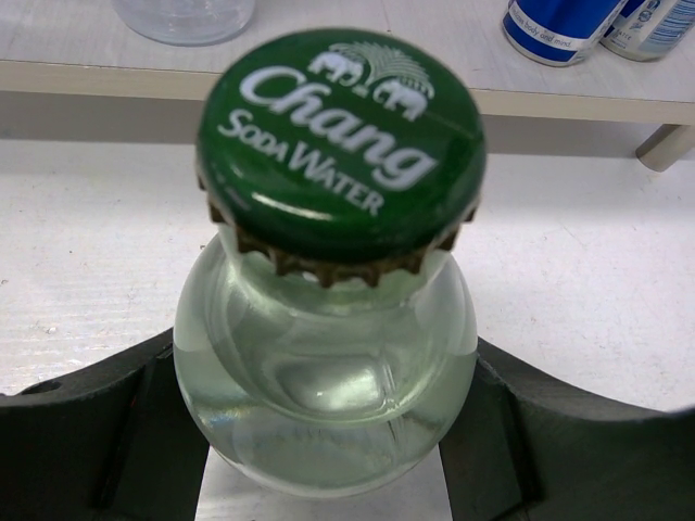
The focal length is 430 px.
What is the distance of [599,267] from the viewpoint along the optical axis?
0.25m

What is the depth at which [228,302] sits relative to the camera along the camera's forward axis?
8.4 cm

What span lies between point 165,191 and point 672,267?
304 mm

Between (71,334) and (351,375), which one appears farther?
(71,334)

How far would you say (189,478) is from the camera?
0.363 ft

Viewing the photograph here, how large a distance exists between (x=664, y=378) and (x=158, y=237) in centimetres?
27.4

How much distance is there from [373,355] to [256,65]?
0.176 ft

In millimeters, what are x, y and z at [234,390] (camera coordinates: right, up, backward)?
(-22, -25, -84)

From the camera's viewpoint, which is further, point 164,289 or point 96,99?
point 96,99

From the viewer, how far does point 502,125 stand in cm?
29.6

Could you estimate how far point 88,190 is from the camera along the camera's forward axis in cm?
22.0

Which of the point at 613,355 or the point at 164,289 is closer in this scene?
the point at 164,289

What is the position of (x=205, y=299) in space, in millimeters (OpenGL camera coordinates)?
(-30, -8, -90)

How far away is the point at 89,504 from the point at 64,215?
0.18m

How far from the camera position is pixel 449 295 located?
0.320 feet

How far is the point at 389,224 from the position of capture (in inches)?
2.12

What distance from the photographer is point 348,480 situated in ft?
0.28

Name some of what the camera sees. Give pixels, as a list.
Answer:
- green-capped Chang soda water bottle (342, 163)
